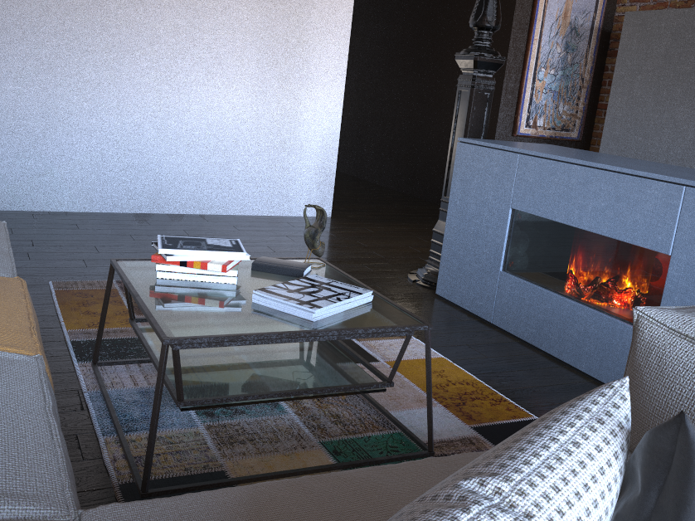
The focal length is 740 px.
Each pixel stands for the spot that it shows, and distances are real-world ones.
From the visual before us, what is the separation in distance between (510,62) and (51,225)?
398cm

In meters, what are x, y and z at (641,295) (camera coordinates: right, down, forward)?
(1.09, 0.13, 2.77)

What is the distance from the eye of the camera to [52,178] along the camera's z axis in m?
4.91

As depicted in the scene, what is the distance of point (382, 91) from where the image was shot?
8.18 metres

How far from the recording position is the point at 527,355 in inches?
125

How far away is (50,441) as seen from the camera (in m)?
1.30

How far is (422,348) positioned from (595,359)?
68 cm

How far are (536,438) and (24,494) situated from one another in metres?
0.81

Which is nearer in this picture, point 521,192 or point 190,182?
point 521,192

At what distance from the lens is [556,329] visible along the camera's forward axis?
3.13 meters

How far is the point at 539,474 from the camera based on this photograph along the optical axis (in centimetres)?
66

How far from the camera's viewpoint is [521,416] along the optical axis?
2514mm

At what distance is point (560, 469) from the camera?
2.21 feet

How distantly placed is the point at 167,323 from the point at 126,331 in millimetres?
1117

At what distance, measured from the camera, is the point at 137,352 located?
268 centimetres

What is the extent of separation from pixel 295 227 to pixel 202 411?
10.3 ft

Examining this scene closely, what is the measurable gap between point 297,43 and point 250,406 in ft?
12.2

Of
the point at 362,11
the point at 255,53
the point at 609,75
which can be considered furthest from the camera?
the point at 362,11

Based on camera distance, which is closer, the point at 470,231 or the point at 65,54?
the point at 470,231

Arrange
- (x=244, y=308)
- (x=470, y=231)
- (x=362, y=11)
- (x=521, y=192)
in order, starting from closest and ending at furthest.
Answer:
(x=244, y=308)
(x=521, y=192)
(x=470, y=231)
(x=362, y=11)

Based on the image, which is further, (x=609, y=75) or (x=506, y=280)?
(x=609, y=75)

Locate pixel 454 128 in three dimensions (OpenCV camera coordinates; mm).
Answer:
(591, -729, 4073)

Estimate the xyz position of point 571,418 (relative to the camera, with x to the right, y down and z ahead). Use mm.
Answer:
(222, 156, 736)
